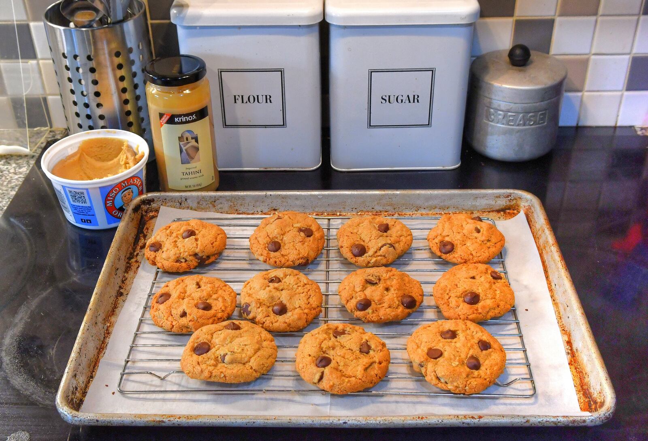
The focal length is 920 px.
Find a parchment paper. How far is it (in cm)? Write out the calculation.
Position in the image: (345, 405)
Opposite edges: (100, 363), (559, 339)
Size in pixels = √((559 − 100)² + (363 − 339)²) = 460 px
Physical size ≈ 40.8 cm
Distance from the camera = focal length × physical size / size in pixels = 920 × 40.8 / 460 = 81.6 cm
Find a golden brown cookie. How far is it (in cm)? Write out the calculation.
Position in the image: (456, 356)
Opposite edges: (407, 343), (503, 368)
Size in pixels = √((503 − 407)² + (368 − 343)²) = 99 px
Physical size ≈ 8.8 cm
Distance from the camera = focal length × physical size / size in pixels = 920 × 8.8 / 99 = 81.8 cm
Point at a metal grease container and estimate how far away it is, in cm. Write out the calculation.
Position in the image: (514, 103)
Opposite edges: (501, 160), (527, 47)
Size in pixels = √((527 − 501)² + (160 − 47)²) = 116 px
Physical size ≈ 13.0 cm
Distance from the camera = focal length × physical size / size in pixels = 920 × 13.0 / 116 = 103.1 cm
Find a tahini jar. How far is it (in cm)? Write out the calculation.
Position in the image: (182, 124)
Opposite edges: (173, 56), (191, 190)
Size in pixels = √((191 − 173)² + (190 − 56)²) = 135 px
Physical size ≈ 13.9 cm
Distance from the camera = focal length × physical size / size in pixels = 920 × 13.9 / 135 = 94.7 cm
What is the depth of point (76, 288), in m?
0.92
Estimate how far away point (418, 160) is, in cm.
105.6
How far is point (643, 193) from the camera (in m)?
1.04
